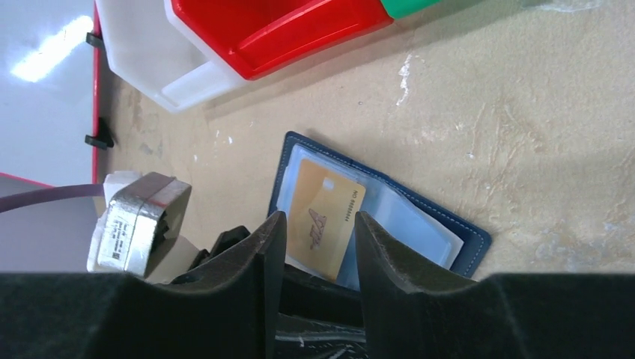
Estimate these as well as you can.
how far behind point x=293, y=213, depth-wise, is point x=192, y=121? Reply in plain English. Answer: 9.5 cm farther.
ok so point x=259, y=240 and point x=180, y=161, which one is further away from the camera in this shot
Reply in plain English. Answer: Point x=180, y=161, by depth.
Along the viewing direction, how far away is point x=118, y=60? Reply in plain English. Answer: That's 27.7 cm.
